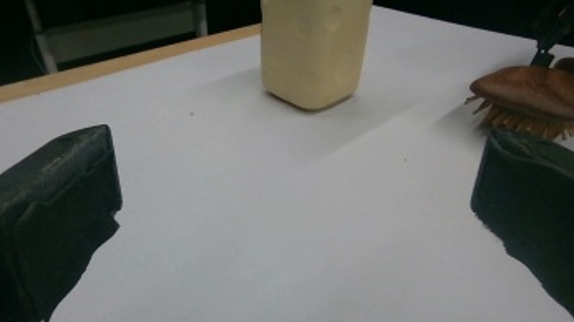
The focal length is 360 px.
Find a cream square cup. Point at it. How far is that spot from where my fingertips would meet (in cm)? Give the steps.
Where the fingertips would meet: at (302, 159), depth ≈ 11.2 cm
Cream square cup: at (316, 4), depth ≈ 28.6 cm
Forward = object depth - fingertip depth = 28.6 - 11.2 = 17.4 cm
Right of the fingertips ≈ 2.6 cm
Down from the fingertips ≈ -12.0 cm
Straight-line distance = sqrt(forward^2 + right^2 + down^2) = sqrt(17.4^2 + 2.6^2 + (-12.0)^2) = 21.3 cm
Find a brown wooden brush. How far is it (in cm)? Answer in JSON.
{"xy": [539, 98], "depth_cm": 30.4}
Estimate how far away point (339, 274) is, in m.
0.200
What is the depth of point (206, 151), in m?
0.295
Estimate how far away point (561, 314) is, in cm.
18.2
